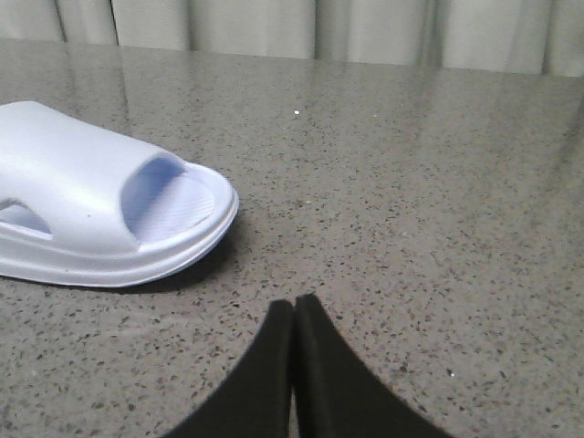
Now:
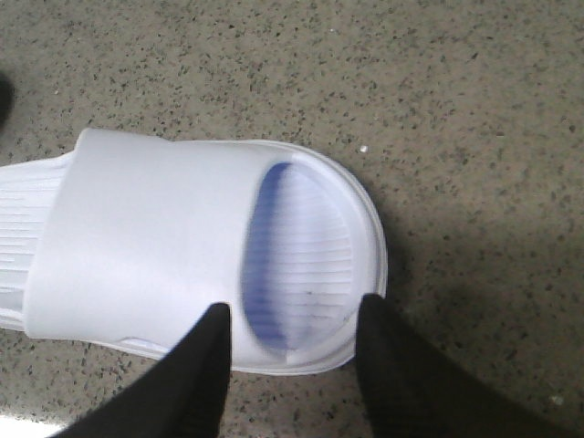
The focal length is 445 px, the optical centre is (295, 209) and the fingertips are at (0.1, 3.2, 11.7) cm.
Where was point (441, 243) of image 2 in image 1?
[276, 237]
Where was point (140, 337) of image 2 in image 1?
[22, 200]
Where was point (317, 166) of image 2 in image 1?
[204, 169]
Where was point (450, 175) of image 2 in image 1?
[290, 210]
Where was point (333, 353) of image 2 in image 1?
[179, 246]
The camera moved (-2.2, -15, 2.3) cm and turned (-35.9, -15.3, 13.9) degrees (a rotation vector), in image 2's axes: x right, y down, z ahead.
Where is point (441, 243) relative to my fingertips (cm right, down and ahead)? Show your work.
Match in image 1: (276, 237)
Lens distortion: small
With the camera's turn undone = (276, 237) rotated by (35.9, 15.3, -13.9) degrees = (376, -87)
Disparity in y = -87 - 243 = -330 px
Pixels from centre = -87 - 209 = -296 px
Depth = (focal length · move down - pixels from centre · move ahead) / disparity = (445 · (-15) - (-296) · 2.3) / (-330) = (-6675 - (-680.8)) / (-330) = -5994.2 / (-330) = 18.2 cm
Right of the camera = (x - centre x) · depth / focal length = (441 - 295) · 18.2 / 445 = 6.0 cm
Down from the camera = (y - centre y) · depth / focal length = (243 - 209) · 18.2 / 445 = 1.4 cm
From the fingertips = (right, down, depth) - fingertips = (6.0, 1.4, 18.2) - (0.1, 3.2, 11.7) = (5.9, -1.8, 6.5) cm
Would the fingertips close on that exact spot? no
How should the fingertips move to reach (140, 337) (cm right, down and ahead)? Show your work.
Match in image 1: (22, 200)
Lens distortion: small
With the camera's turn undone = (22, 200) rotated by (35.9, 15.3, -13.9) degrees = (105, -38)
Disparity in y = -38 - 337 = -375 px
Pixels from centre = -38 - 209 = -247 px
Depth = (focal length · move down - pixels from centre · move ahead) / disparity = (445 · (-15) - (-247) · 2.3) / (-375) = (-6675 - (-568.1)) / (-375) = -6106.9 / (-375) = 16.3 cm
Right of the camera = (x - centre x) · depth / focal length = (140 - 295) · 16.3 / 445 = -5.7 cm
Down from the camera = (y - centre y) · depth / focal length = (337 - 209) · 16.3 / 445 = 4.7 cm
From the fingertips = (right, down, depth) - fingertips = (-5.7, 4.7, 16.3) - (0.1, 3.2, 11.7) = (-5.8, 1.5, 4.6) cm
Would the fingertips close on that exact spot? no
